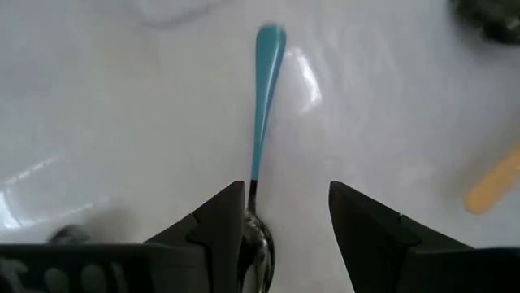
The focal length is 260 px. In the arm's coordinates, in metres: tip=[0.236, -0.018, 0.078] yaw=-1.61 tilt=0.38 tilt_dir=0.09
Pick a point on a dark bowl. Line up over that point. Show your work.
Dark bowl: at (494, 16)
Going straight down, the gripper lands at: (283, 175)
Gap right in the picture ≈ 0.141 m
Gap up in the picture ≈ 0.109 m
Picture right, in the arm's axes = (cos(yaw), sin(yaw)) = (cos(-1.61), sin(-1.61)) = (-0.039, -0.999)
Picture up, in the arm's axes = (-sin(yaw), cos(yaw)) = (0.999, -0.039)
Move = gap right × picture right + gap up × picture up = 0.141 × (-0.039, -0.999) + 0.109 × (0.999, -0.039) = (0.103, -0.145) m
New position = tip + move = (0.236, -0.018) + (0.103, -0.145) = (0.339, -0.163) m
Length of the move = √(0.103² + (-0.145)²) = 0.178 m
Already lined up (within 0.02 m)? 0.178 ≥ 0.02, so no
